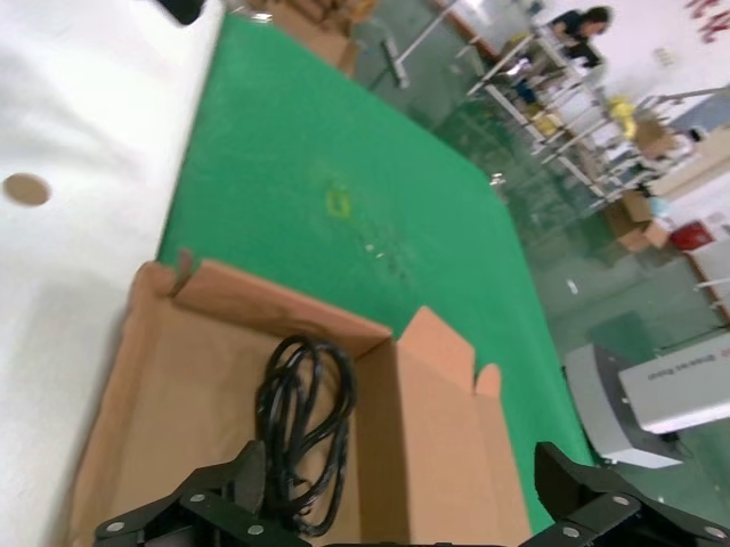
Operator: Give the 3D distance separating the box floor located at (172, 376) and the spot at pixel (102, 16).
Robot: 0.37 metres
Operator: Along the viewing direction, how far away is the box floor located at (172, 376)?
Robot: 0.30 metres
Operator: Would the spot at pixel (300, 483) be farther from the viewpoint than the spot at pixel (564, 31)? (yes/no)
Robot: No
Operator: When you look at this photo, can you tell me which of the two, the spot at pixel (611, 456) or the spot at pixel (102, 16), is positioned farther away from the camera that took it?
Robot: The spot at pixel (611, 456)
Operator: Which of the spot at pixel (337, 360) and the spot at pixel (560, 101) is at the front, depth-wise?
Robot: The spot at pixel (337, 360)
Operator: How much distance separates the camera from the spot at pixel (485, 31)?
Robot: 4.50 metres
